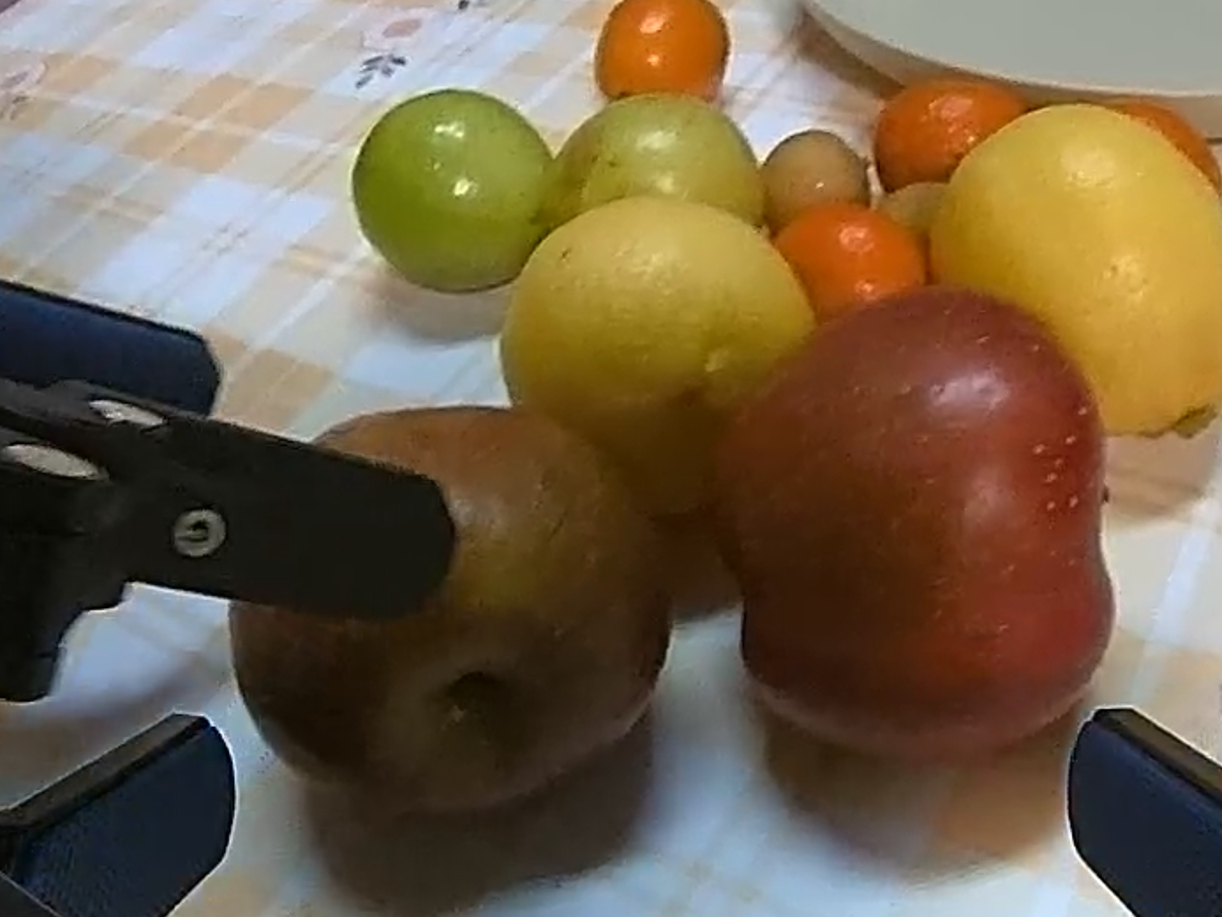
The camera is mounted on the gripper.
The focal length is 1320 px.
Q: For someone standing behind the camera and facing the same way, is the red apple seen at (x=910, y=475) to their left or right of the green fruit seen at (x=450, y=171)?
Options: left | right
A: right
Q: To make the brownish apple seen at (x=519, y=674) as far from the camera as the green fruit seen at (x=450, y=171), which way would the brownish apple seen at (x=519, y=674) need to move, away from the camera or toward the camera?
Options: away from the camera | toward the camera
A: away from the camera
Q: If you cropped inward from the left edge of this photo, which would be cut off first, the red apple seen at (x=910, y=475) or the brownish apple seen at (x=519, y=674)?
Options: the red apple | the brownish apple
A: the brownish apple
Q: Would the green fruit seen at (x=450, y=171) need a longer hook than the red apple seen at (x=910, y=475) to pull it in to the camera?
Options: no | yes
A: yes
